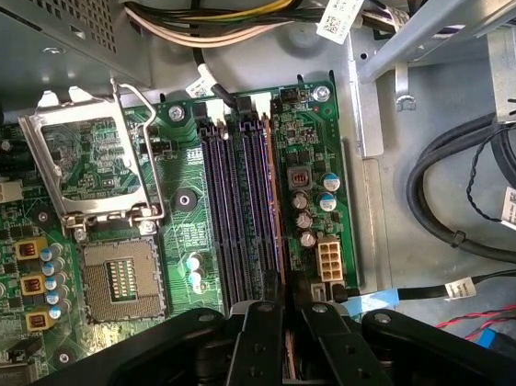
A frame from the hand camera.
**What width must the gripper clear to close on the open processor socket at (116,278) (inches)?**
about 1.6 inches

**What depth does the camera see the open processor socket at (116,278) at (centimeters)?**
about 18.6 centimeters

